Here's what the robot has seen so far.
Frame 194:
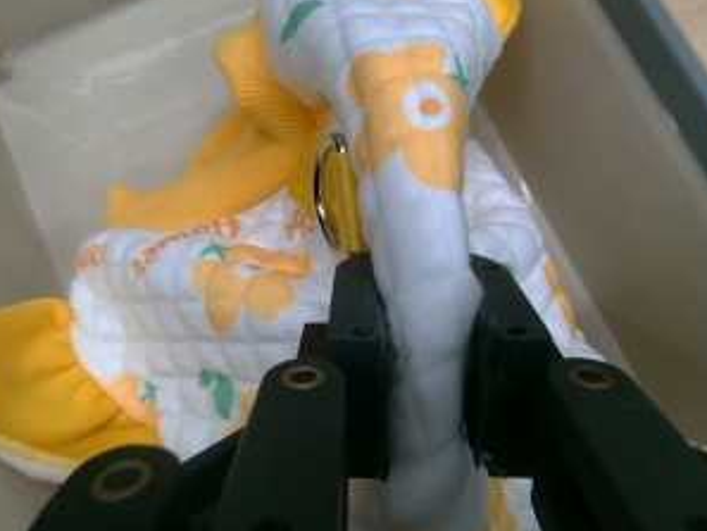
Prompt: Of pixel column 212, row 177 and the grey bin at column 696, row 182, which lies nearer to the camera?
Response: The grey bin at column 696, row 182

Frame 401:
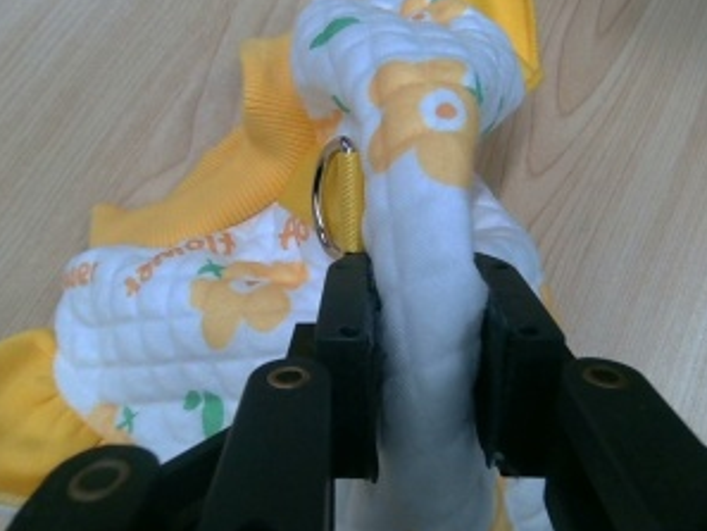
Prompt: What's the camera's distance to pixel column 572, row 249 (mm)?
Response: Approx. 182 mm

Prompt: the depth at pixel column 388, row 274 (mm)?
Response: Approx. 90 mm

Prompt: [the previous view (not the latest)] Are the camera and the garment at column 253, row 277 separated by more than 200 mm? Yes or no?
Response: No

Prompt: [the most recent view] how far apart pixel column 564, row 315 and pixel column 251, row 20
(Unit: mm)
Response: Approx. 159 mm

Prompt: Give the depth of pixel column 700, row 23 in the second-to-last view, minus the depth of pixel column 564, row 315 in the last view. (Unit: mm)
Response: 32 mm

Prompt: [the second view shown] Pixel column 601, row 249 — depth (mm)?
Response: Approx. 182 mm

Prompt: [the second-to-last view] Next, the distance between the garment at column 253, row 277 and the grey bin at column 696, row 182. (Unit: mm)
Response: Approx. 107 mm

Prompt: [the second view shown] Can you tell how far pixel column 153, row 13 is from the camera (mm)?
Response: Approx. 196 mm

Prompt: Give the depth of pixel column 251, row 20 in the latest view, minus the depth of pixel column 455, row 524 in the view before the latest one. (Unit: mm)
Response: 108 mm

